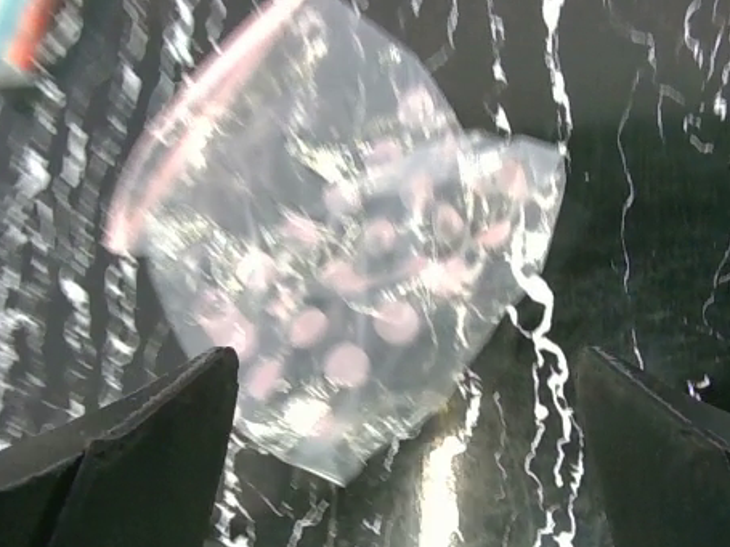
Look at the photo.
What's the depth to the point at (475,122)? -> 405 mm
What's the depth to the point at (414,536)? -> 365 mm
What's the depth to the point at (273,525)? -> 411 mm
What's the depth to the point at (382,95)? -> 443 mm
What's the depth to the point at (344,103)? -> 457 mm
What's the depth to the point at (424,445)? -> 375 mm
